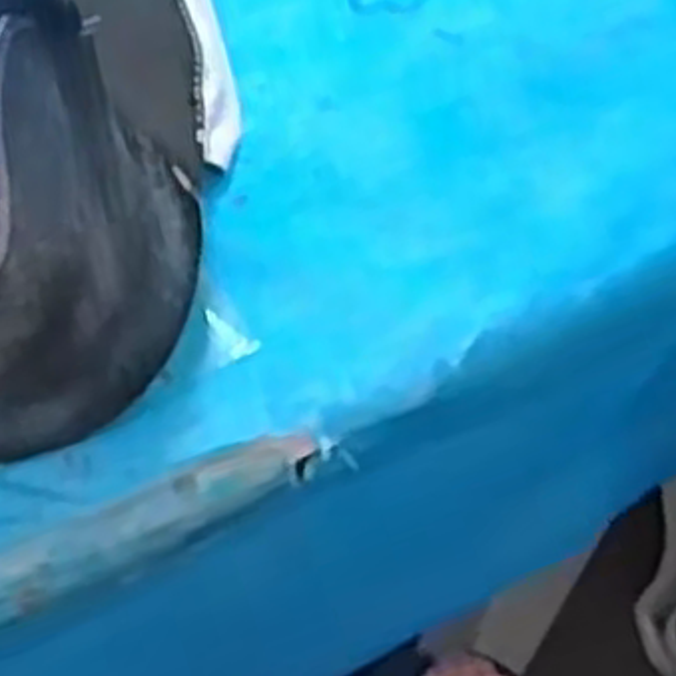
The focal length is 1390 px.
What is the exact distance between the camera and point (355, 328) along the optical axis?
54.5 centimetres

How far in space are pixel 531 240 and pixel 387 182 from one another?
0.210ft

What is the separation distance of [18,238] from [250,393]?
0.440ft

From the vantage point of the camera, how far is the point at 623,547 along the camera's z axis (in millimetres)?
1348

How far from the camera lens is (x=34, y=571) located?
18.76 inches

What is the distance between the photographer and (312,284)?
1.813 feet

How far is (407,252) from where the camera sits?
567 mm

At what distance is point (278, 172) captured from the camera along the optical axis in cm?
58.5

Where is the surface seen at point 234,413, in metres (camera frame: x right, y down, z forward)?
(-0.038, 0.027, 0.512)

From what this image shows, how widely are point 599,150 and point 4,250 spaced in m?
0.301

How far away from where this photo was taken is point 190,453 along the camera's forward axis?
0.500m

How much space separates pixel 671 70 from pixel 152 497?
1.067ft

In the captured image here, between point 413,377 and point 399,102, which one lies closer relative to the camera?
point 413,377

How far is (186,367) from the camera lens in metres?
0.526

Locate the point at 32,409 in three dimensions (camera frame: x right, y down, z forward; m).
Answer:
(-0.102, 0.024, 0.465)

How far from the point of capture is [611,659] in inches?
54.39

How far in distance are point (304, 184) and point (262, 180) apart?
0.058ft

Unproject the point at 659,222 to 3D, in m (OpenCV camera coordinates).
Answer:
(0.132, -0.049, 0.592)

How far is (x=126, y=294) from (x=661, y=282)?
9.82 inches
